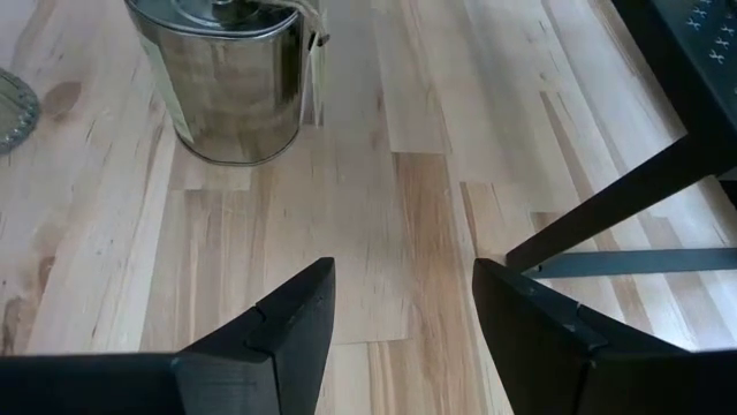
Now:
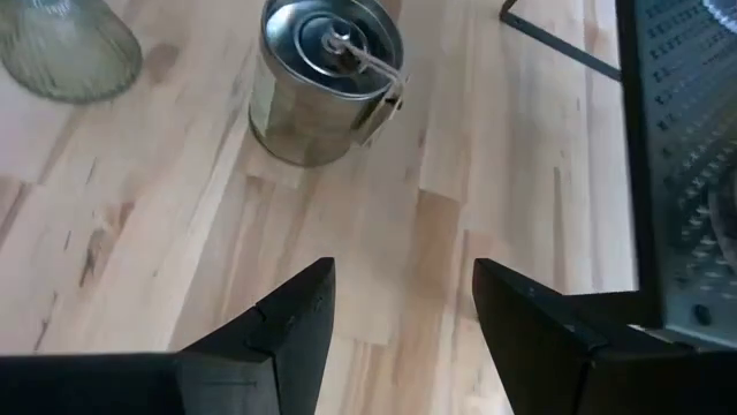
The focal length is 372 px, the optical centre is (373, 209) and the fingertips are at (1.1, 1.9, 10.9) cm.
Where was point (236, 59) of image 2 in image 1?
[147, 78]
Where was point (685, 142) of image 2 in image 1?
out of view
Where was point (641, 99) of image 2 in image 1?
out of view
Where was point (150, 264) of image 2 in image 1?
[86, 321]
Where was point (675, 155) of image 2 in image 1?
out of view
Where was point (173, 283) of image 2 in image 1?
[120, 331]
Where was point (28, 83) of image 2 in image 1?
out of view
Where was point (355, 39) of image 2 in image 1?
out of view
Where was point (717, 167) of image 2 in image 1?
out of view
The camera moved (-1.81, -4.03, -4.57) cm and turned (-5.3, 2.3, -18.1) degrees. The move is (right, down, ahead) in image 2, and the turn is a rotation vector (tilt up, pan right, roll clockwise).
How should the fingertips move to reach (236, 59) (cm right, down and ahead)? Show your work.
Match in image 1: (147, 78)
Lens distortion: small
Without the rotation = (147, 78) rotated by (5.3, -2.3, 18.1) degrees = (177, -37)
Parallax in y = -37 - 59 = -96 px
Pixels from centre = -37 - 209 = -246 px
Depth = (focal length * move down - pixels from centre * move ahead) / parallax = (372 * (-4.03) - (-246) * (-4.57)) / (-96) = (-1499.16 - 1124.22) / (-96) = -2623.38 / (-96) = 27.3 cm
Right of the camera = (x - centre x) * depth / focal length = (236 - 373) * 27.3 / 372 = -10.1 cm
Down from the camera = (y - centre y) * depth / focal length = (59 - 209) * 27.3 / 372 = -11.0 cm
From the fingertips = (right, down, depth) - fingertips = (-10.1, -11.0, 27.3) - (1.1, 1.9, 10.9) = (-11.2, -12.9, 16.4) cm
Is that point where the fingertips would close? no
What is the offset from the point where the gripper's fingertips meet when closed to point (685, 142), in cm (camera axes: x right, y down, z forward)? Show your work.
Match in image 1: out of view, so can't triangulate
Depth: about 19.4 cm
Right of the camera: about 16.6 cm
Down from the camera: about -3.5 cm
From the fingertips = (right, down, depth) - fingertips = (16.6, -3.5, 19.4) - (1.1, 1.9, 10.9) = (15.5, -5.4, 8.5) cm
Is that point where the fingertips would close? no
